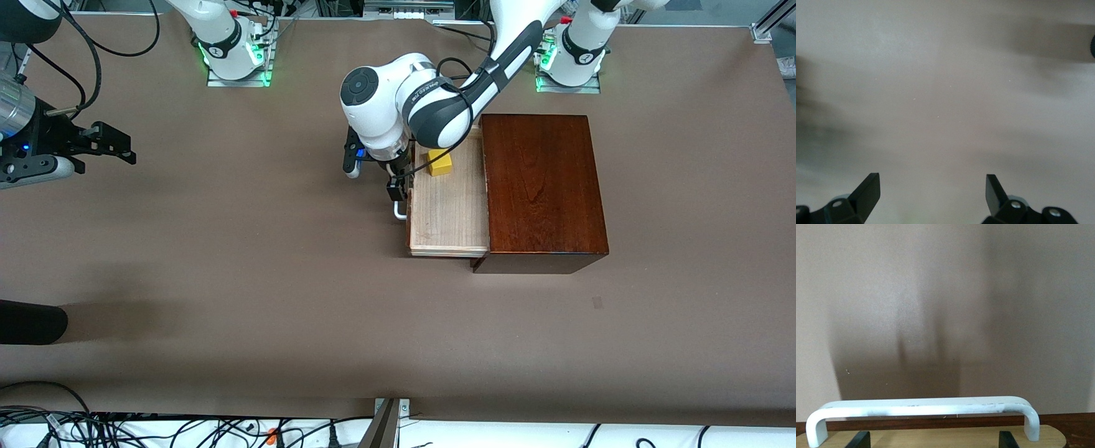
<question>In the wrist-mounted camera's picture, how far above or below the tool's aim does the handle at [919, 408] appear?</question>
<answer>0.025 meters up</answer>
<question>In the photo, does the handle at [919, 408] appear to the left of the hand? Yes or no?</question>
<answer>yes</answer>
